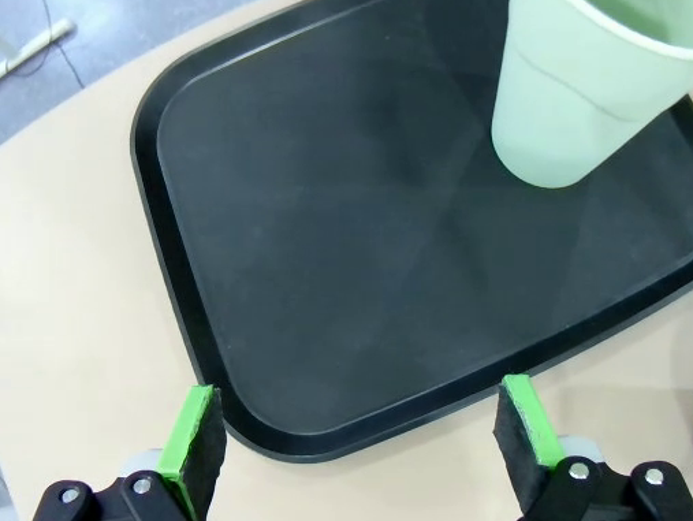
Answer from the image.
From where the camera sits, does pixel [218, 212] lie nearer than pixel [429, 509]? True or false?

False.

please estimate depth for pixel [185, 235]

About 11.3 inches.

Which object lies further away from the lens, pixel [256, 189] or pixel [15, 33]?

Pixel [15, 33].

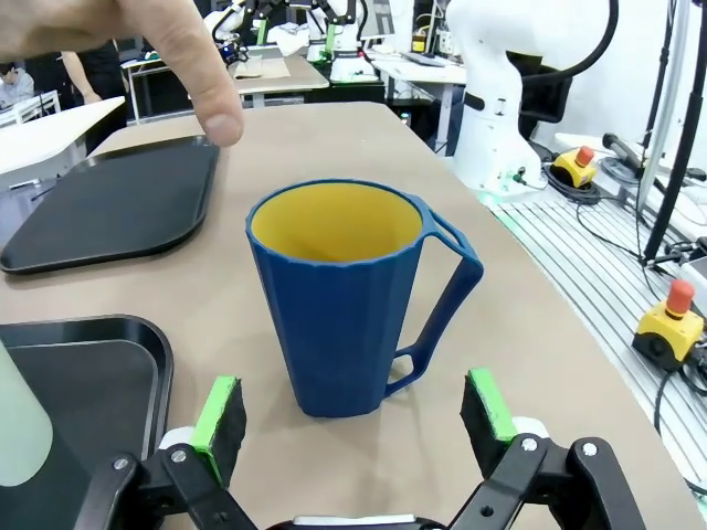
From where the camera sits, does pixel [588, 17] lie nearer than pixel [414, 169]? True or false?

False.

please estimate depth for pixel [520, 275]

About 13.1 inches.

Which object lies further away from the lens, pixel [377, 43] or pixel [106, 237]?

Pixel [377, 43].

